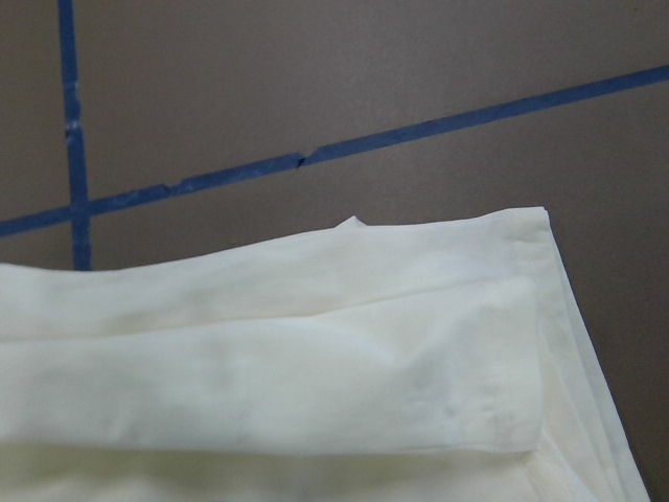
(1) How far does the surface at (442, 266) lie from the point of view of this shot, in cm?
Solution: 24.0 cm
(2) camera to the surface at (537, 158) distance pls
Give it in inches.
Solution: 10.6 in
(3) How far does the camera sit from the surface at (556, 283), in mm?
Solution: 238 mm
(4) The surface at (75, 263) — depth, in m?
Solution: 0.252 m
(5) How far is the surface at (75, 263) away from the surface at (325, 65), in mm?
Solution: 184 mm
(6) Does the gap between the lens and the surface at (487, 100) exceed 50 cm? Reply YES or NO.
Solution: NO
